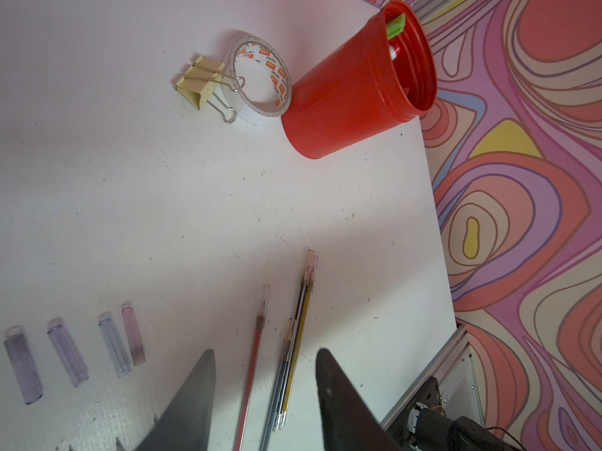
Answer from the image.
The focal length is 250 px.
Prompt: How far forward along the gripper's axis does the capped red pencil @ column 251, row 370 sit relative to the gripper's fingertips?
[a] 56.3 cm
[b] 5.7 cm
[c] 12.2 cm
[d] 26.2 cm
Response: [c]

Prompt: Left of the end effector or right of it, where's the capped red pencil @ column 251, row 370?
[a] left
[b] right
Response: [a]

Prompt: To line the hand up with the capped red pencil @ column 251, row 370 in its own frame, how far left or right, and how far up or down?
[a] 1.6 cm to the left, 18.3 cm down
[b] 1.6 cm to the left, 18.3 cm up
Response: [a]

